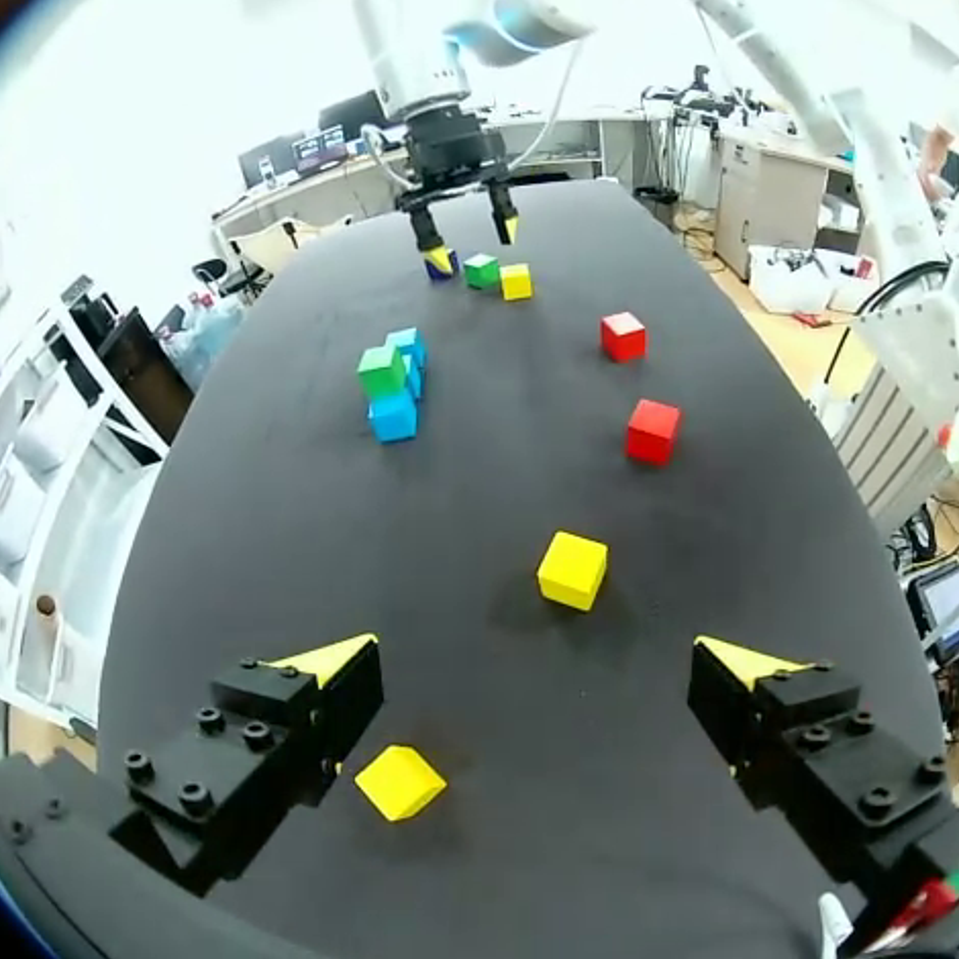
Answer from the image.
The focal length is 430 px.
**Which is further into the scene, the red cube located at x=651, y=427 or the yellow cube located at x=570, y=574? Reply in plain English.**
As for the red cube located at x=651, y=427 and the yellow cube located at x=570, y=574, the farther away is the red cube.

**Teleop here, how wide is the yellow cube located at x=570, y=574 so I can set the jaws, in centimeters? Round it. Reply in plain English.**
The yellow cube located at x=570, y=574 has a width of 3 cm.

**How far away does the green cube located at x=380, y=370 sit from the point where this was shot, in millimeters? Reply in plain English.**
The camera sees the green cube located at x=380, y=370 at a depth of 305 mm.

